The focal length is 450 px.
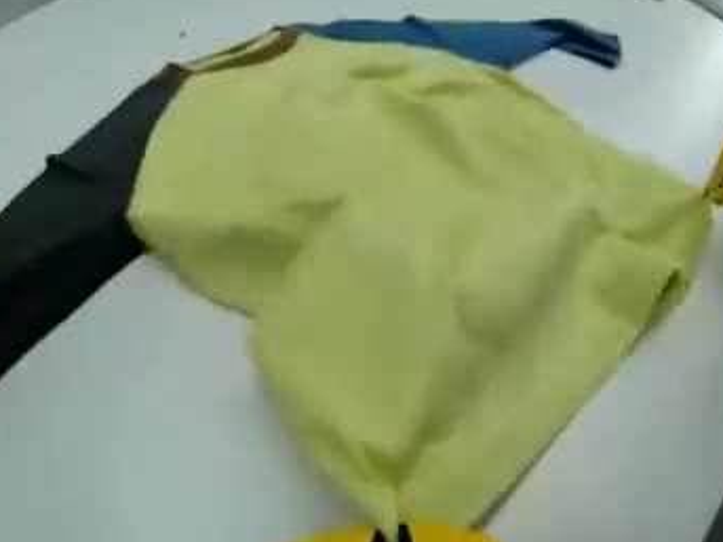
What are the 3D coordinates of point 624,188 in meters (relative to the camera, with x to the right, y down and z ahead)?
(0.173, -0.059, 0.259)

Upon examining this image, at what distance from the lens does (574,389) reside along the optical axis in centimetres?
17.9

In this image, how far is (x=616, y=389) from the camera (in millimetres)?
182

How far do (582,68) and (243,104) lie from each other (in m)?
0.358

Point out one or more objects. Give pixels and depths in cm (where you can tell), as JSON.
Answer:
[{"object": "yellow shirt", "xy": [405, 218]}, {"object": "white table", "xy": [108, 471], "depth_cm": 14.9}]

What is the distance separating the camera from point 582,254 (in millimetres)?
224

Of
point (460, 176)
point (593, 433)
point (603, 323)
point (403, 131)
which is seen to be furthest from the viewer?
point (403, 131)

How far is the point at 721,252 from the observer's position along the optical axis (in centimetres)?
24.7

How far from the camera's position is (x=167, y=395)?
0.172 metres

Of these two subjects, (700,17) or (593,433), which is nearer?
(593,433)

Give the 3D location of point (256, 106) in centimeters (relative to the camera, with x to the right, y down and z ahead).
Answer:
(-7.5, -11.7, 29.8)

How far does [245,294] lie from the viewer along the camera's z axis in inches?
8.00

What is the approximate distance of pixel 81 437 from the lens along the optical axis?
0.156 metres

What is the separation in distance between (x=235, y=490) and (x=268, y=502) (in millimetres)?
14

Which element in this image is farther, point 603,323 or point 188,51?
point 188,51

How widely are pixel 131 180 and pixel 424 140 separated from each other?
0.608ft

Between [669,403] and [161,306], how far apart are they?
25.4 cm

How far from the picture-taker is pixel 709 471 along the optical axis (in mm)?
154
